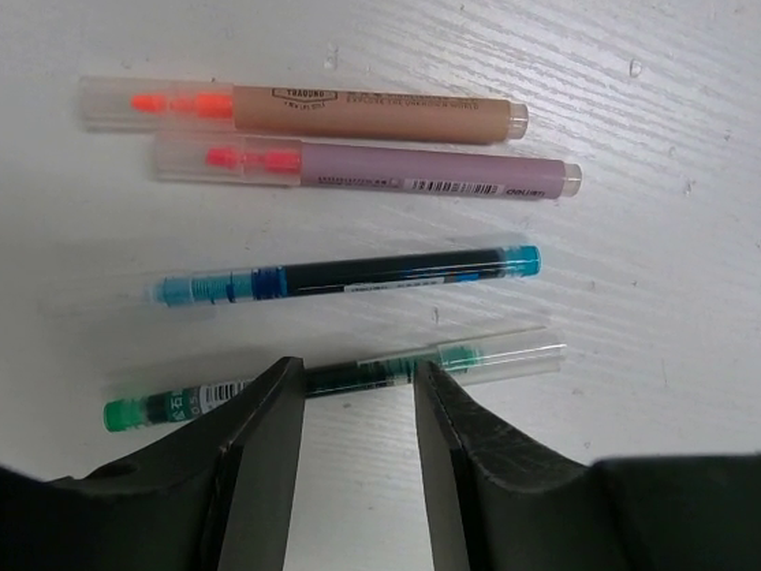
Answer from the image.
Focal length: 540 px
Actual length of the orange pen at (118,104), please. (Unit: centimeters) -> 12.1
Let me know whether the orange pen at (118,104) exceeds 2.5cm in width. Yes or no? -> No
